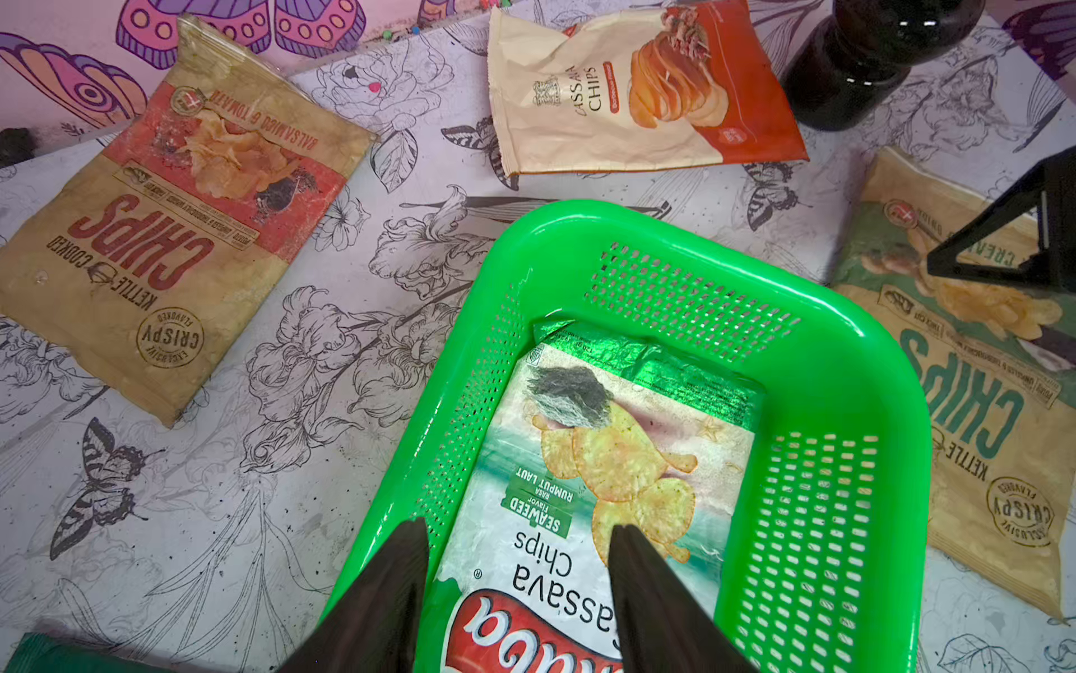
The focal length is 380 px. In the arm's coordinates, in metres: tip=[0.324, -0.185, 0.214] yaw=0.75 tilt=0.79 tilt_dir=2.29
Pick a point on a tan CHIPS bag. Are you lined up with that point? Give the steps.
Tan CHIPS bag: at (140, 272)
Spot straight below the gripper: (513, 493)
Offset right in the image ≈ -0.302 m
Offset up in the image ≈ 0.157 m
Image right, in the arm's axes = (cos(yaw), sin(yaw)) = (cos(0.75), sin(0.75)) = (0.732, 0.682)
Image up, in the arm's axes = (-sin(yaw), cos(yaw)) = (-0.682, 0.732)
Move = offset right × image right + offset up × image up = -0.302 × (0.732, 0.682) + 0.157 × (-0.682, 0.732) = (-0.328, -0.091) m
Target = tip + move = (0.324, -0.185) + (-0.328, -0.091) = (-0.004, -0.276) m
Length of the move = √((-0.328)² + (-0.091)²) = 0.340 m
Lined up (within 0.02 m)? 0.340 ≥ 0.02, so no
